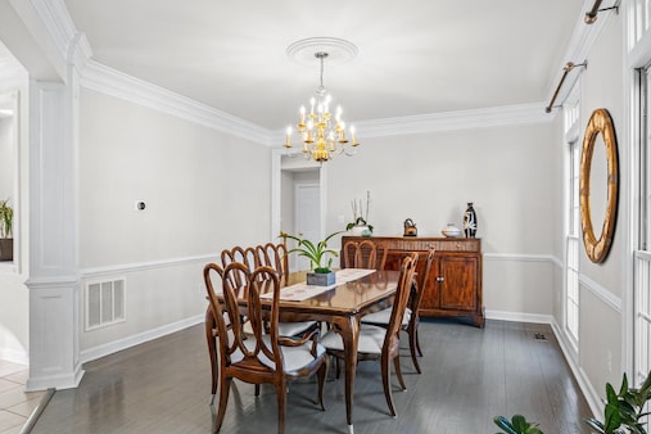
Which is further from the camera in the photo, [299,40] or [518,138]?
[518,138]

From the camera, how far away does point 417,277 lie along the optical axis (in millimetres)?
4047

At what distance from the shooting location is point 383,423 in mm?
2868

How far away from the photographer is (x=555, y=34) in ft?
11.2

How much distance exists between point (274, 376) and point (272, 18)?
92.0 inches

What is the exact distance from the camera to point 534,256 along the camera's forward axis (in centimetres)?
565

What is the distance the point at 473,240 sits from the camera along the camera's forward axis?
543 cm

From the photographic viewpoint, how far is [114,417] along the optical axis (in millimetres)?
2901

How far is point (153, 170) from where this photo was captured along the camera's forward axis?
474cm

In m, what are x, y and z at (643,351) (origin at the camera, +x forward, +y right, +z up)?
(2.34, 1.61, -0.68)

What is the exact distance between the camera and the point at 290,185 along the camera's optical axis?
8.39 m

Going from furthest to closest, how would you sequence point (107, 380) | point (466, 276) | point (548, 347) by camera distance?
point (466, 276) > point (548, 347) > point (107, 380)

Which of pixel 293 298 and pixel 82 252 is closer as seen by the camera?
pixel 293 298

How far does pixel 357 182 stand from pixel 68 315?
4173 mm

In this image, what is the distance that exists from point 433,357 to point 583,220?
1.79 metres

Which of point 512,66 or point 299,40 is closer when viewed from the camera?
point 299,40

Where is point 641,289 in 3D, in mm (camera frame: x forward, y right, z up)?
(2336, 1599, -366)

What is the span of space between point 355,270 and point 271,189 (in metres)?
2.93

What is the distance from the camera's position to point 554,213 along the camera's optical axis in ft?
17.7

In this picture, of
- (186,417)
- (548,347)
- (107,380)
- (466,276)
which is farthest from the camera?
(466,276)

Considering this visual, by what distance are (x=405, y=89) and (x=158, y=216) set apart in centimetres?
299

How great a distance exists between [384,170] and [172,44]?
11.9 ft

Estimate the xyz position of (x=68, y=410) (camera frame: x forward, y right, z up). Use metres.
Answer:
(3.01, -1.73, -1.30)
